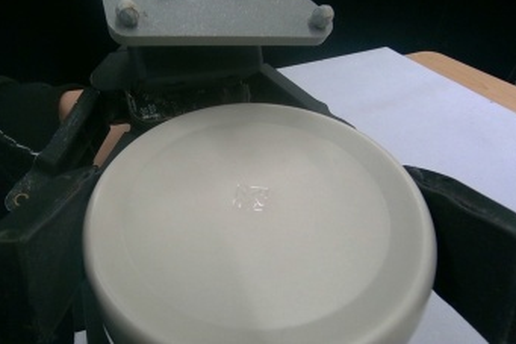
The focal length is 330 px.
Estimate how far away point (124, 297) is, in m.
0.060
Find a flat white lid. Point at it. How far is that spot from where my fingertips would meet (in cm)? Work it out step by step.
Where the fingertips would meet: at (243, 181), depth ≈ 11.2 cm
Flat white lid: at (261, 223), depth ≈ 7.2 cm
Forward = object depth − fingertip depth = 7.2 − 11.2 = -4.0 cm
Right of the fingertips ≈ 0.1 cm
Down from the fingertips ≈ 0.7 cm
Straight-line distance = √(forward² + right² + down²) = √((-4.0)² + 0.1² + 0.7²) = 4.1 cm
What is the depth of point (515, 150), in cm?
33.9
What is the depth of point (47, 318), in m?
0.063
